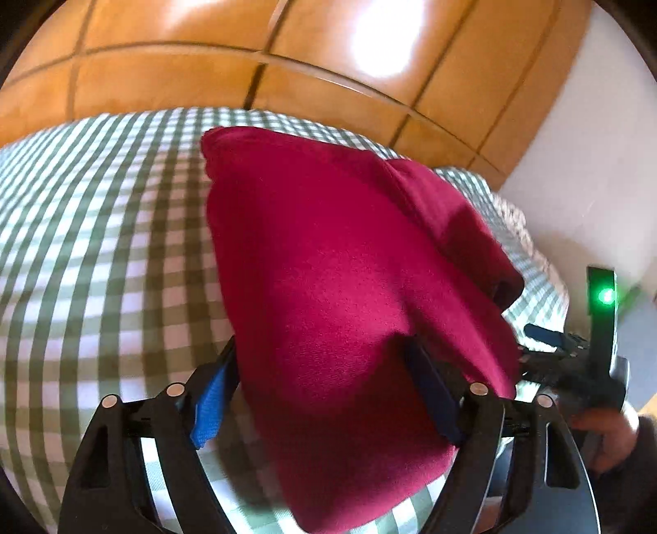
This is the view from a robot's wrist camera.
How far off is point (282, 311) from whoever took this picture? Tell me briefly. Somewhere near 9 centimetres.
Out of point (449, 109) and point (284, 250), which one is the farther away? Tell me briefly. Probably point (449, 109).
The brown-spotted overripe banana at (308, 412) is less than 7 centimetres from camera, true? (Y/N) No brown-spotted overripe banana in view, so I can't say.
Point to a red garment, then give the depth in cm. (328, 267), 11 centimetres
